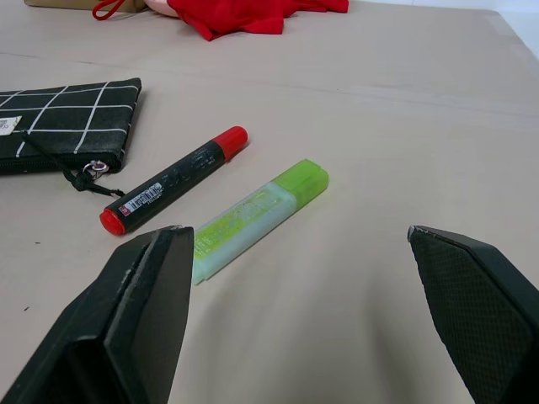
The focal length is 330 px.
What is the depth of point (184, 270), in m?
0.090
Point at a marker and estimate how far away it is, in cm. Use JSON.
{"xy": [174, 181], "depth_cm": 20.7}
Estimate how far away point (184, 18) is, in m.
0.437
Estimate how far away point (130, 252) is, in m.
0.071
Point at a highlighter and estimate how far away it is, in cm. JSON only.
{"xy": [257, 219], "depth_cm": 18.2}
